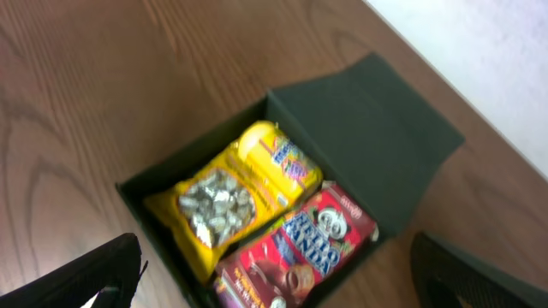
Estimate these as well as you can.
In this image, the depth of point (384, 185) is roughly 309 millimeters.
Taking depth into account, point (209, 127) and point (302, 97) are 133 millimeters apart.
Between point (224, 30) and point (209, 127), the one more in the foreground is point (209, 127).
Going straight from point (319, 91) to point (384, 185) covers 140 millimeters.
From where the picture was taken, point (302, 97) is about 329 millimeters away.
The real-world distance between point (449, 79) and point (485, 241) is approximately 264 millimeters.
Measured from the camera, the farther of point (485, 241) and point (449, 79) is point (449, 79).
